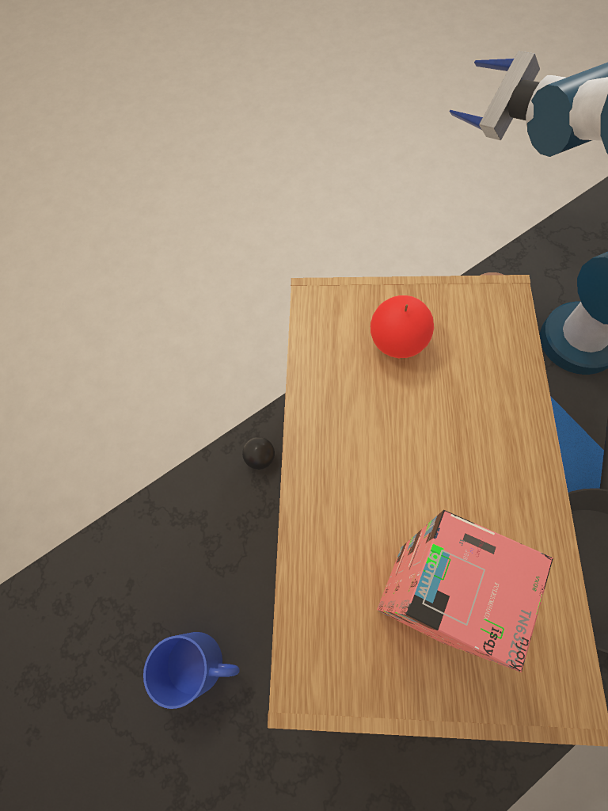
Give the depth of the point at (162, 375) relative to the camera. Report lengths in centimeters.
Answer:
189.6 centimetres.
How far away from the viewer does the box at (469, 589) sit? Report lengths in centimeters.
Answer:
26.6 centimetres.
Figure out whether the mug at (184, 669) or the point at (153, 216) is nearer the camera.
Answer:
The mug at (184, 669).
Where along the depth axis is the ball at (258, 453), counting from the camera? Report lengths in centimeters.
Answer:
81.0 centimetres.
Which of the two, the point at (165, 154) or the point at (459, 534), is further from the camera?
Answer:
The point at (165, 154).
